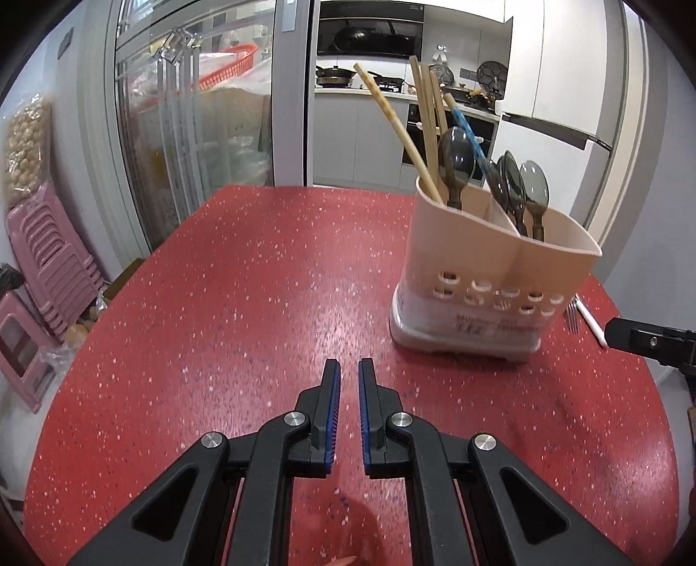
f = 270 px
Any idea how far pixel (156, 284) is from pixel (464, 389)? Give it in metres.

~0.357 meters

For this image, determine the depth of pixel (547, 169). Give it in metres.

~0.565 meters

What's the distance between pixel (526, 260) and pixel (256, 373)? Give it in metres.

~0.216 meters

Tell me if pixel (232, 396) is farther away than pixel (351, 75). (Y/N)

N

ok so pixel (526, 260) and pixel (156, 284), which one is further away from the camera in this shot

Pixel (156, 284)

